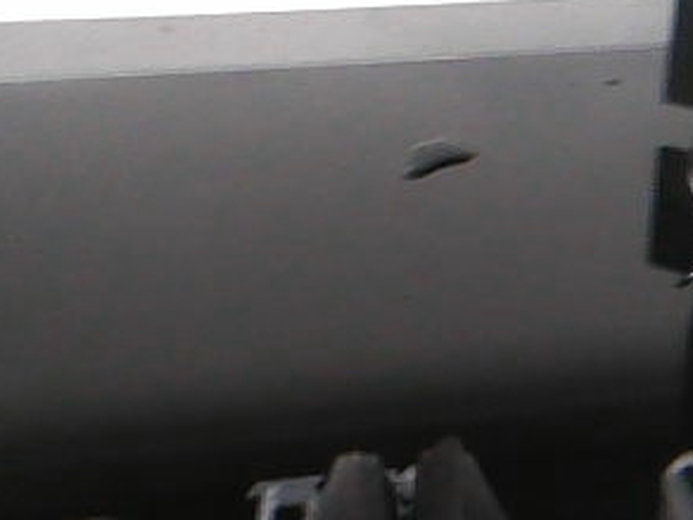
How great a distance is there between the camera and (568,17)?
555 millimetres

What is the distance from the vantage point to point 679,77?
42.0 cm

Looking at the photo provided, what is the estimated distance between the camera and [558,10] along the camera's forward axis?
0.57 m

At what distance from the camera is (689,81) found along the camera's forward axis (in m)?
0.42

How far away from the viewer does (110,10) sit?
1.792 ft

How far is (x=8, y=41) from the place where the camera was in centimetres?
52.6
